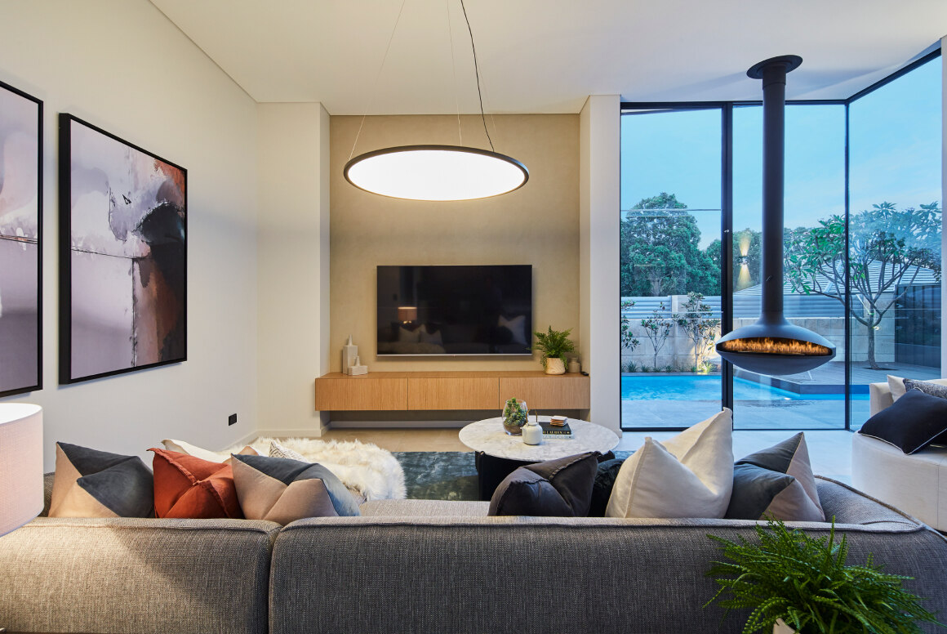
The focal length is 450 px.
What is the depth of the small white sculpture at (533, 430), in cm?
248.2
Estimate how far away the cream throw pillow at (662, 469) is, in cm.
111.3
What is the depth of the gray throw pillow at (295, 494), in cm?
115.8
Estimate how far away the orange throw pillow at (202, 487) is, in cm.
119.0
